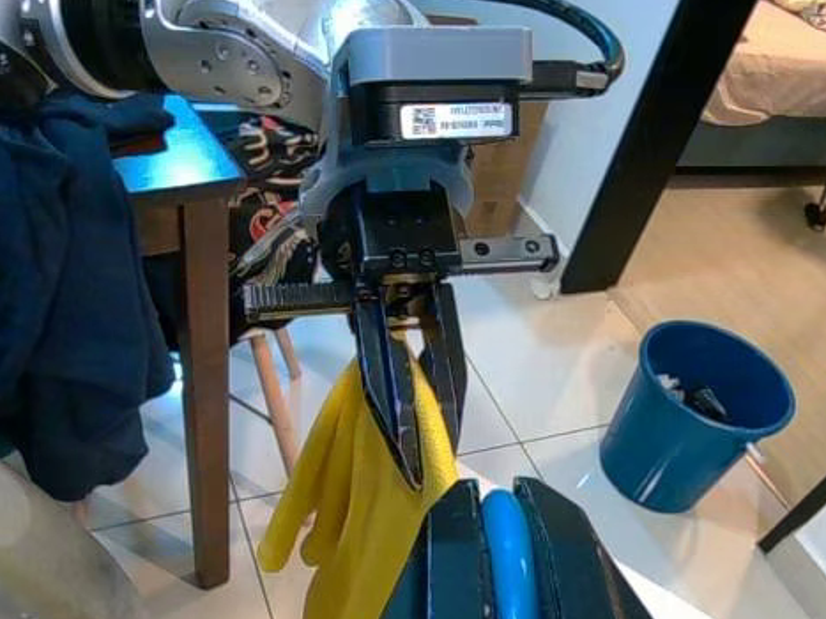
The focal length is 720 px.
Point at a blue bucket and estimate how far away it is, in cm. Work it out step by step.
Location: (665, 453)
Opposite edges: (607, 474), (754, 346)
Span in the image = sqrt((754 - 607)**2 + (474 - 346)**2) = 195 px
True span ~ 34.9 cm
Depth = focal length * true span / span in the image = 720 * 34.9 / 195 = 128.9 cm
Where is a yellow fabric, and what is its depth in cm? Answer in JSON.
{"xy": [342, 480], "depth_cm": 35.0}
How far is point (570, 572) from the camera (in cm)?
7.8
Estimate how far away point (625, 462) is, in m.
1.323
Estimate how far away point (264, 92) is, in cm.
30.3
